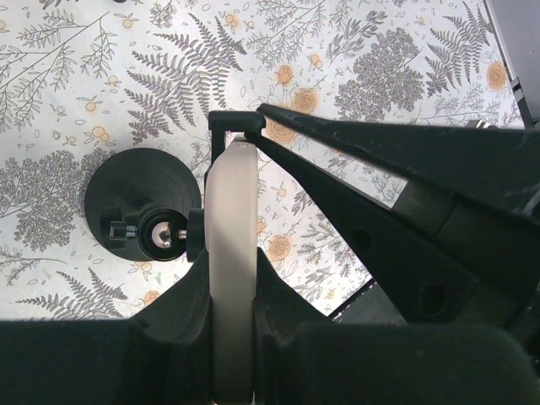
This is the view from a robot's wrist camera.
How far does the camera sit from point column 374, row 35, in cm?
46.5 cm
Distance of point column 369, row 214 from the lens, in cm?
12.6 cm
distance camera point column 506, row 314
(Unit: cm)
9.0 cm
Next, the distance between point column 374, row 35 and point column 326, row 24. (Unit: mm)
71 mm
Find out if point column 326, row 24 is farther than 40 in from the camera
No
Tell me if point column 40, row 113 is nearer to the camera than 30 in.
Yes
